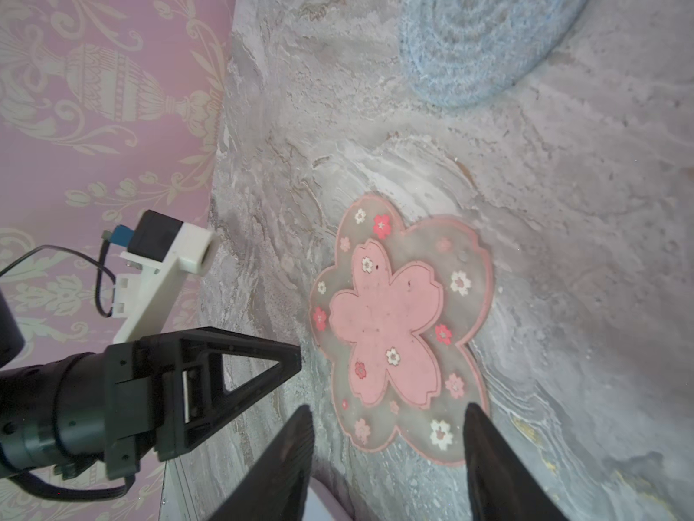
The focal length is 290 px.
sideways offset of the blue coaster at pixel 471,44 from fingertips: 4 centimetres to the right
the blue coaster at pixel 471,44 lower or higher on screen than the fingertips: higher
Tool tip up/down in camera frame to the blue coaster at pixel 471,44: up
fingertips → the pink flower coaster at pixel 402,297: 9 centimetres
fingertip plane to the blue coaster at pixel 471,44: 11 centimetres
